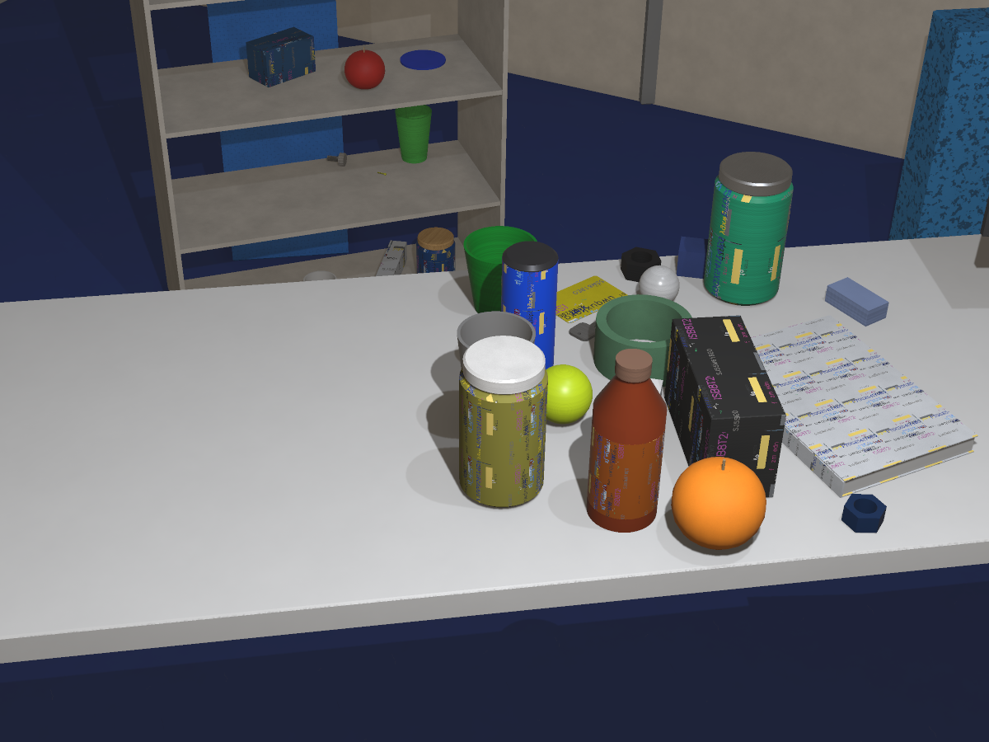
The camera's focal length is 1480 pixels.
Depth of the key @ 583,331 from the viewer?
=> 1.52 m
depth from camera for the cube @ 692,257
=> 1.61 m
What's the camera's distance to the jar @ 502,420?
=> 1.24 m
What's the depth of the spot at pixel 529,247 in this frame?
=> 1.40 m
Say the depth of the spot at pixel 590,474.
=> 1.27 m
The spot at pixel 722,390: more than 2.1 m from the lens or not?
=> no
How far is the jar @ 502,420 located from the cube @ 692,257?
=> 0.45 m
